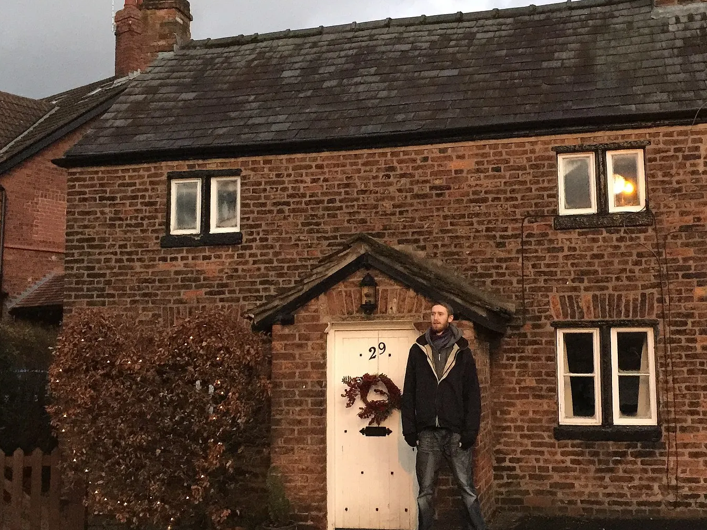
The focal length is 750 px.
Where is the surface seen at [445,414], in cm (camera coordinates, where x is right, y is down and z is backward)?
(84, 136, -680)

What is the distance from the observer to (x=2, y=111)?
1972 centimetres

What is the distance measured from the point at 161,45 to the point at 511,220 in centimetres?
761

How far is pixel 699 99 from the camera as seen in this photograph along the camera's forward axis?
848 cm

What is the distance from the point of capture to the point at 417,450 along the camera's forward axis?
7.12m

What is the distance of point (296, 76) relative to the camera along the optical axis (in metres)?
11.5

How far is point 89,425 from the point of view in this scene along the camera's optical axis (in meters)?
7.42

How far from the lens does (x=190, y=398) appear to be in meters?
7.22

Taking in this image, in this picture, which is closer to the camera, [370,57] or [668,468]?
[668,468]

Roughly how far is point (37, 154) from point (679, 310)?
15.3m

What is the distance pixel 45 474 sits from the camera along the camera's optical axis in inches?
408

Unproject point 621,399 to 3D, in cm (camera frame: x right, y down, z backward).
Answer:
(308, 154, -843)

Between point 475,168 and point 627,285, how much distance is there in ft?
7.57

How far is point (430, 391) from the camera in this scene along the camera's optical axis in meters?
6.90

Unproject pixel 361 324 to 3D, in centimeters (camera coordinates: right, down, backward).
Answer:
(9, 64, -817)

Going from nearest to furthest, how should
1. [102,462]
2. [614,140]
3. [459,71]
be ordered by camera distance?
[102,462] → [614,140] → [459,71]

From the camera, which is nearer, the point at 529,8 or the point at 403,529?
the point at 403,529

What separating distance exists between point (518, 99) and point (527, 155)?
2.85ft

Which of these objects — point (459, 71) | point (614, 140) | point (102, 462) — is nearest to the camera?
point (102, 462)

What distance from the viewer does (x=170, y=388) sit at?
7277 millimetres

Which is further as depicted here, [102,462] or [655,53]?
[655,53]

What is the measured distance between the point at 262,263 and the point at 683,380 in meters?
5.30

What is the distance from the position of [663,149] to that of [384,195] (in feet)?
11.2
